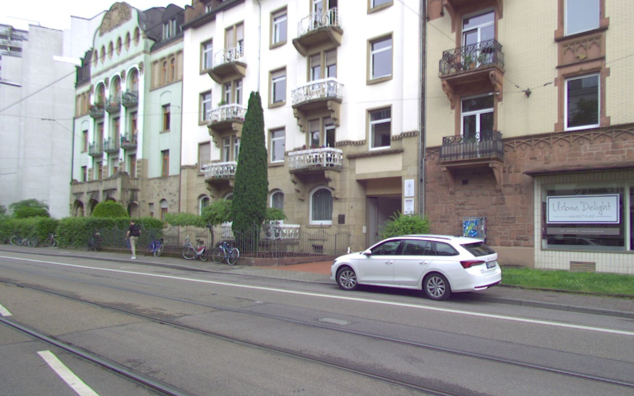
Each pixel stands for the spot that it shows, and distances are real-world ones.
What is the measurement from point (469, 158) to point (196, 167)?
20.8m

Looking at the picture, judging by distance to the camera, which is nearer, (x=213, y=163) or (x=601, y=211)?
(x=601, y=211)

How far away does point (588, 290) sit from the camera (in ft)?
34.2

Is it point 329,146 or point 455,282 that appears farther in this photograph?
point 329,146

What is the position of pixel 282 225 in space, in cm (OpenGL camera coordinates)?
(-177, -141, -2384)

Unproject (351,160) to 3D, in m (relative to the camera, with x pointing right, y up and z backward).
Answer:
(1.76, 1.82, -22.51)

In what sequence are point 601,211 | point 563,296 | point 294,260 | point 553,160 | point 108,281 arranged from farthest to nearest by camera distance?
point 294,260 → point 553,160 → point 601,211 → point 108,281 → point 563,296

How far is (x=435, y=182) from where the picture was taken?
19.5 meters

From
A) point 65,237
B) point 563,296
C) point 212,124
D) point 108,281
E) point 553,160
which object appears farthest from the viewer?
point 65,237

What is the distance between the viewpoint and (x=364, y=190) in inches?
899

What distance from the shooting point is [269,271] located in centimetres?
1651

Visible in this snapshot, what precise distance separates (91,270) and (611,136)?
1903cm

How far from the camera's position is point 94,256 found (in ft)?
77.4

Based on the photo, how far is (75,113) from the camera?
47.3 metres

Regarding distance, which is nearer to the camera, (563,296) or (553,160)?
(563,296)

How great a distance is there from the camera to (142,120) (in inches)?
1448

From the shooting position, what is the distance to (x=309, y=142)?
24.8 meters

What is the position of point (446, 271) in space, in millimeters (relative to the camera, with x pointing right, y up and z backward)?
(2937, -1620, -9861)

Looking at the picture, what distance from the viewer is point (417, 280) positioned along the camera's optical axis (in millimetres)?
10343

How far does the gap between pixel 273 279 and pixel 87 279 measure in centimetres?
538

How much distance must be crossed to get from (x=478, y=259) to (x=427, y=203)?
10.2m

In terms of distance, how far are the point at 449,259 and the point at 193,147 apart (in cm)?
2609

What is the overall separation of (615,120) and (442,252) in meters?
9.73
